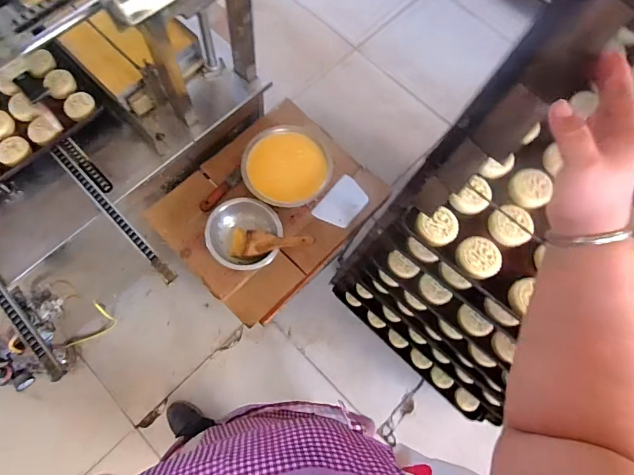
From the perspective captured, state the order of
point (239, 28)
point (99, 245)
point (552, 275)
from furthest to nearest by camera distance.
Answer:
point (99, 245) → point (239, 28) → point (552, 275)

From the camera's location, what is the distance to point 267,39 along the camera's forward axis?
6.055 feet

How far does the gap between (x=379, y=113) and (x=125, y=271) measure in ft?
4.180

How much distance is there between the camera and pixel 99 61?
101.6 centimetres

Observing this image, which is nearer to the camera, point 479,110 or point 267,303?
point 479,110

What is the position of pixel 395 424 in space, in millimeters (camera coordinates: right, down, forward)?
(274, 675, 1426)

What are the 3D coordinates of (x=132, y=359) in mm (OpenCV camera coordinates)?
(-691, 458, 1365)

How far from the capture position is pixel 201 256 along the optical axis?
96.8 centimetres

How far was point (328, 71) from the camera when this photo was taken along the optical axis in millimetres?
1832

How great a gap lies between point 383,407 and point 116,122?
4.243 feet

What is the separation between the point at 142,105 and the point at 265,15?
3.843 feet

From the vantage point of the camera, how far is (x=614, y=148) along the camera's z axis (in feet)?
1.176

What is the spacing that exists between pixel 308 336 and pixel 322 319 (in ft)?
0.286

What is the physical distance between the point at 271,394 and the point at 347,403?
284 millimetres

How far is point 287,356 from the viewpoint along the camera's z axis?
145.5cm

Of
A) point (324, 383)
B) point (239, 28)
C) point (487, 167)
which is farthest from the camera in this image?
point (324, 383)

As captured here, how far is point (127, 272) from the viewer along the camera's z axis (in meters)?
1.377

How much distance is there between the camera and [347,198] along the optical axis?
3.469 feet

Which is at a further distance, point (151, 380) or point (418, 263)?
point (151, 380)

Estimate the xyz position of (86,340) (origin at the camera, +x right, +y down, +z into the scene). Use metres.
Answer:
(-0.843, 0.379, 1.319)

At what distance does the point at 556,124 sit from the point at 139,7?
2.146 ft

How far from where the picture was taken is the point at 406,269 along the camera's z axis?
88.7 cm

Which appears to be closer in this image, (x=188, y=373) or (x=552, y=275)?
(x=552, y=275)
